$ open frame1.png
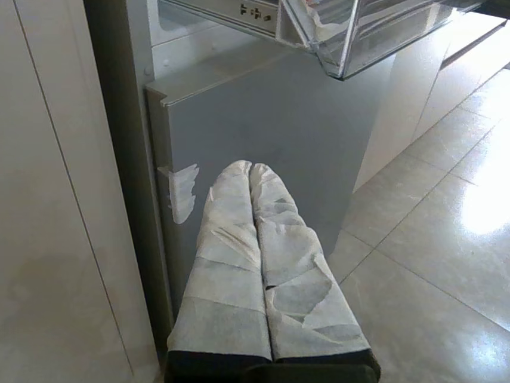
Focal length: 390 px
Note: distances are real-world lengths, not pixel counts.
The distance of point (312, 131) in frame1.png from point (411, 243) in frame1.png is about 88.6 cm.
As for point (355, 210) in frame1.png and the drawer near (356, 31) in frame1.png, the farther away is point (355, 210) in frame1.png.
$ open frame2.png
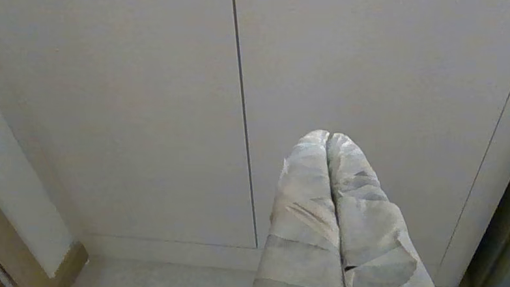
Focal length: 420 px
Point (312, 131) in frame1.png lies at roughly 77.9 cm from the camera.
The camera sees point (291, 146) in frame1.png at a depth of 73.9 cm.
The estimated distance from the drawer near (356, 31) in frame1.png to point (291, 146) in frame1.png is 39.0 cm.
